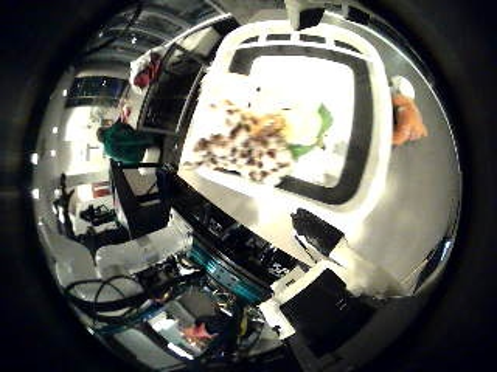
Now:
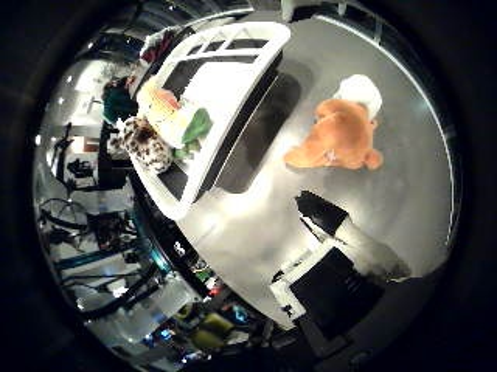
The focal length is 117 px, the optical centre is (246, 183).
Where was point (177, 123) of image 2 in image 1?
[311, 112]
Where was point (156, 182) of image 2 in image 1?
[290, 194]
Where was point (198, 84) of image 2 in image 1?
[265, 77]
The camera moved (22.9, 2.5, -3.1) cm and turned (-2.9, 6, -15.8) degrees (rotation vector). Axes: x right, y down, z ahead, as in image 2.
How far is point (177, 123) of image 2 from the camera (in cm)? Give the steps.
In image 1: (311, 112)
Lens distortion: too large to triangulate
Depth by eye ≈ 17.6 cm
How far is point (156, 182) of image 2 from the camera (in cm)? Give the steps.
In image 1: (290, 194)
Lens distortion: too large to triangulate
Depth by eye ≈ 20.4 cm
